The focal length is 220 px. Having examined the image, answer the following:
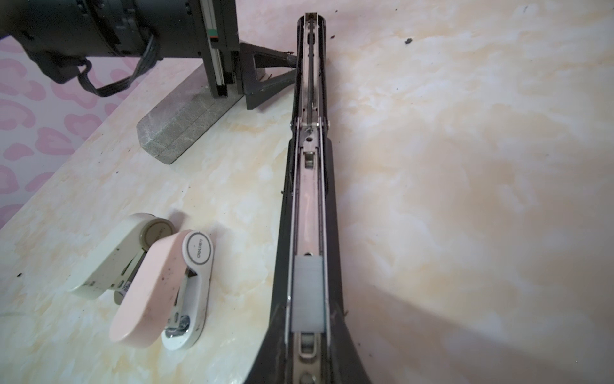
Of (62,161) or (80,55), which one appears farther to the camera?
(62,161)

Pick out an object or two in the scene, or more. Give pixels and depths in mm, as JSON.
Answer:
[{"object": "pink mini stapler", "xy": [156, 282], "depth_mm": 118}]

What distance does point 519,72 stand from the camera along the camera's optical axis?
131mm

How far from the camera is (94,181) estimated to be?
32.0 cm

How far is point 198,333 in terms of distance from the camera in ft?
0.432

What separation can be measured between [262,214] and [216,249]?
43 mm

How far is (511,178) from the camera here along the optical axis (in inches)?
4.17

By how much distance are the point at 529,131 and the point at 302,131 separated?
121 millimetres

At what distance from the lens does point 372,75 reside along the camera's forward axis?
184mm

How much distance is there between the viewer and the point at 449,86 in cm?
14.7

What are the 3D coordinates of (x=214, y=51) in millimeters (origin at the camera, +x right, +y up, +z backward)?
(-67, 97, -158)

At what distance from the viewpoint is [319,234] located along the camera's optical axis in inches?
3.96

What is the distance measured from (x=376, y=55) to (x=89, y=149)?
524mm

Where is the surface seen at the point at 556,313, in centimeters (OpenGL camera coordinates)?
(9.3, -4.2, -7.9)

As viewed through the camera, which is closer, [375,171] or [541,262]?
[541,262]

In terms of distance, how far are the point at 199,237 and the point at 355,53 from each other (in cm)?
20.7

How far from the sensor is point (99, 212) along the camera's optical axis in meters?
0.268

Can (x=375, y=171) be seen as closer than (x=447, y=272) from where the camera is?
No
